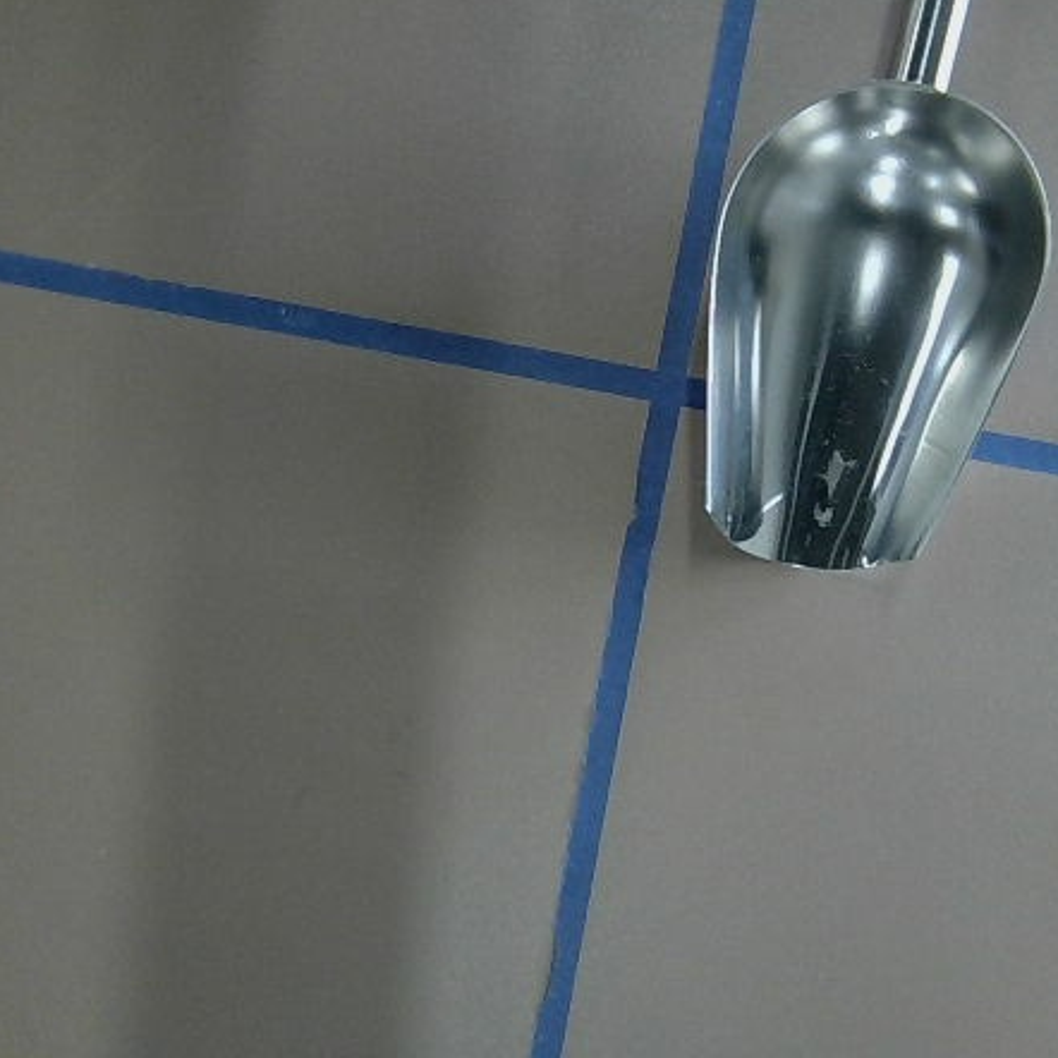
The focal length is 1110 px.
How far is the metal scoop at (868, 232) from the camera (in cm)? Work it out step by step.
Real span ≈ 9.4 cm
Edge pixels: (734, 181), (1036, 296)
Apparent span = √((1036 - 734)² + (296 - 181)²) = 323 px
Depth = focal length × real span / apparent span = 1110 × 9.4 / 323 = 32.3 cm
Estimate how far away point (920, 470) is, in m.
0.335
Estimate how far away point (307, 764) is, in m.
0.355
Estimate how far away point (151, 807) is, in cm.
35.3
